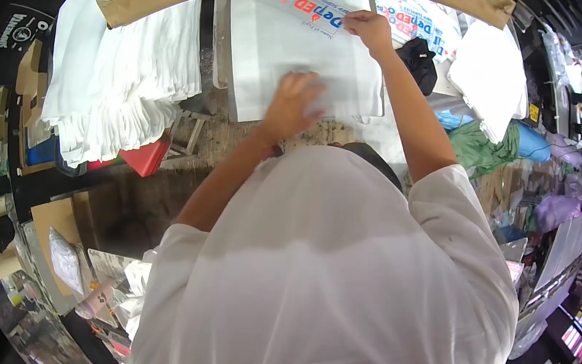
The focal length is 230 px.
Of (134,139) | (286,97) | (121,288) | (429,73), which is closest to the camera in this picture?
(286,97)

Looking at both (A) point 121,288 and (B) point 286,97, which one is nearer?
(B) point 286,97

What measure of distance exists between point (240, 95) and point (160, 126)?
280mm

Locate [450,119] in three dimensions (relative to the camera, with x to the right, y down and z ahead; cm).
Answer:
(98.4, -39.7, 110.5)

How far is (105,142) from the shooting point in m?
0.402

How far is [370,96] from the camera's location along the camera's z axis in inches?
18.86

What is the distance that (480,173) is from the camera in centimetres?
126.8

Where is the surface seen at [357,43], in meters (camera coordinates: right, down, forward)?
(0.158, -0.330, 0.450)

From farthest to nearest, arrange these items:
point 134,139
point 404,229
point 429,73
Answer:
point 429,73
point 134,139
point 404,229

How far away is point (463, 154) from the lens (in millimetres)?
1259

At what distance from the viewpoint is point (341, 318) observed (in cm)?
15.3

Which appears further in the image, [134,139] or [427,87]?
[427,87]

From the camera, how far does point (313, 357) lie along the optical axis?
13.1cm

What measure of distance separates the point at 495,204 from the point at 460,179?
193.1 centimetres

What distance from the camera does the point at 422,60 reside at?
52.8cm

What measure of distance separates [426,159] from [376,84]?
0.842 ft

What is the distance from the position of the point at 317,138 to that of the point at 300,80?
933mm

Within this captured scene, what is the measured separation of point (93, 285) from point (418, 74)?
1528 mm

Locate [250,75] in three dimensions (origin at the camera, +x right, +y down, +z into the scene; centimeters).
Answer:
(-9.3, -24.7, 47.7)

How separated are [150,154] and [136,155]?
0.096m

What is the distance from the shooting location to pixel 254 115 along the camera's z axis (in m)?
0.510

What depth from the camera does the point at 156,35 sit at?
39.2cm

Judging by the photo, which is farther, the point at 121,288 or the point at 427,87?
the point at 121,288
